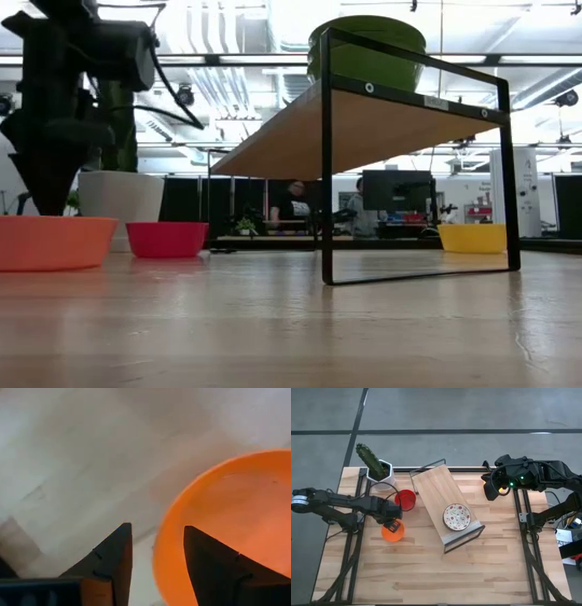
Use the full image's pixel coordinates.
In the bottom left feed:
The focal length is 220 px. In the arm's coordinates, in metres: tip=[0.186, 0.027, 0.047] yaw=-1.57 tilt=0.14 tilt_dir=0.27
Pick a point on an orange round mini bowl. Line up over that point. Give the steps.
Orange round mini bowl: pixel (248, 527)
Going straight down, the gripper lands at: (157, 505)
Gap right in the picture ≈ 0.067 m
Gap up in the picture ≈ -0.015 m
Picture right, in the arm's axes = (cos(yaw), sin(yaw)) = (cos(-1.57), sin(-1.57)) = (0.001, -1.000)
Picture up, in the arm's axes = (-sin(yaw), cos(yaw)) = (1.000, 0.001)
Move = gap right × picture right + gap up × picture up = 0.067 × (0.001, -1.000) + (-0.015) × (1.000, 0.001) = (-0.015, -0.067) m
New position = tip + move = (0.186, 0.027) + (-0.015, -0.067) = (0.171, -0.040) m
Length of the move = √((-0.015)² + (-0.067)²) = 0.069 m
Already lined up (within 0.02 m)? 0.069 ≥ 0.02, so no
